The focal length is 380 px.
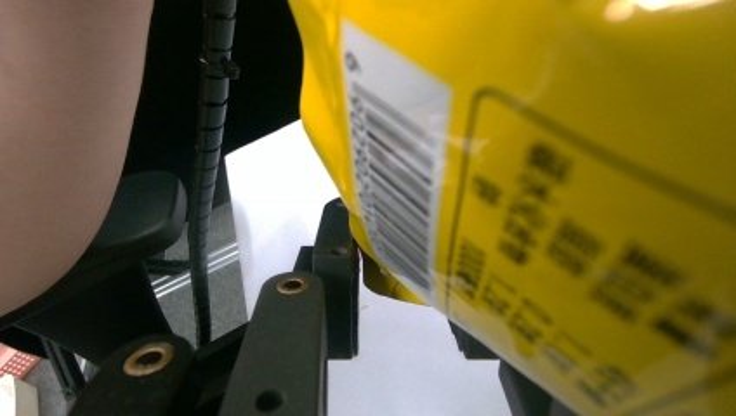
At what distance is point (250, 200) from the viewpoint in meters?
0.34

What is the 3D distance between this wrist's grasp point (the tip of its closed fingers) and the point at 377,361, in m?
0.12

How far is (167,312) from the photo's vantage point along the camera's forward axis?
1.14 m

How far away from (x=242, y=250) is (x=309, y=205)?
0.06 metres

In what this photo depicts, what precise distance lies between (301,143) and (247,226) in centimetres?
10.6

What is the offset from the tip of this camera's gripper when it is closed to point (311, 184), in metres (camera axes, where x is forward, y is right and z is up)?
(0.215, -0.057, 0.026)

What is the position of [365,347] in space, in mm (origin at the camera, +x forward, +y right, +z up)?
(213, -1, -79)

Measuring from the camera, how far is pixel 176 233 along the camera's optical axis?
26.0 centimetres

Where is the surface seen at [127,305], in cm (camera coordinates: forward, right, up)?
(30.2, -19.3, -7.9)

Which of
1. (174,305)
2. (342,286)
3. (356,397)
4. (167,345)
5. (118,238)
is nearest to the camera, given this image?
(167,345)

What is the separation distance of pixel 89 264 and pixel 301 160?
0.18 meters

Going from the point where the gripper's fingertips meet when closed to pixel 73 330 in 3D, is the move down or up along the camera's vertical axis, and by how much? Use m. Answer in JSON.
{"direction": "down", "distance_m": 0.086}

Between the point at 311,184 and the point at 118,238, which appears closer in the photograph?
the point at 118,238

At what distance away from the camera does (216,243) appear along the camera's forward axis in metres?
1.29

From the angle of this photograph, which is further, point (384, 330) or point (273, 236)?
point (273, 236)

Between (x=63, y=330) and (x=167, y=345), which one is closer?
(x=167, y=345)

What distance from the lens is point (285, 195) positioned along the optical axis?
32.8 cm

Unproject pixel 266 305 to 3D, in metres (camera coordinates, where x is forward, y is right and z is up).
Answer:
(0.071, -0.019, -0.019)

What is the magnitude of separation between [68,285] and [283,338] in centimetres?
24.9

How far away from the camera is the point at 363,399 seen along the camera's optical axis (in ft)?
0.63

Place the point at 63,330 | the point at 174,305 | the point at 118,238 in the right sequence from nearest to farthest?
the point at 118,238 < the point at 63,330 < the point at 174,305

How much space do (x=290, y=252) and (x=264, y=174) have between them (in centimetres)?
11.0

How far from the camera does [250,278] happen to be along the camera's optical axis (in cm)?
27.6

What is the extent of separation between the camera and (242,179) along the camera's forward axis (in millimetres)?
365

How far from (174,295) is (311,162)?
3.415 feet

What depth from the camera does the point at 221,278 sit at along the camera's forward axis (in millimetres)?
1179

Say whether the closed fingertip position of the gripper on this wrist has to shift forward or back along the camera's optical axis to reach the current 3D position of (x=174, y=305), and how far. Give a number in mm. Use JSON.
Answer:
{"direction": "forward", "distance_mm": 1032}
